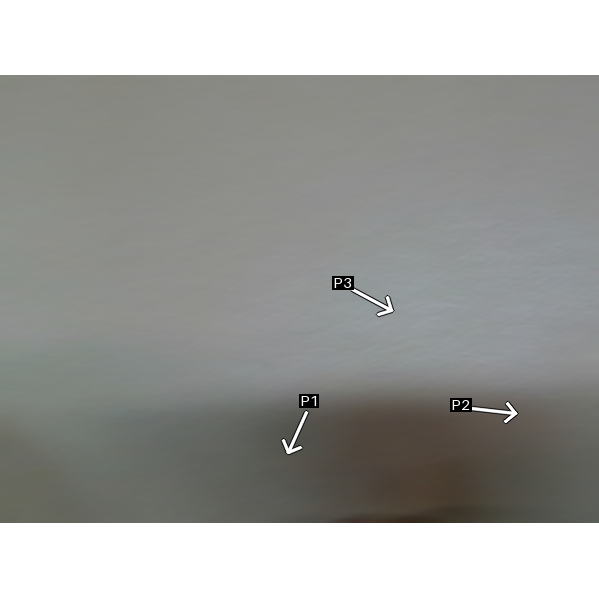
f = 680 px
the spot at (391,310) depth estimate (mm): 166
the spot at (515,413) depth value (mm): 158
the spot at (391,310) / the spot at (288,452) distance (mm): 43
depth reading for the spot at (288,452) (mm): 169
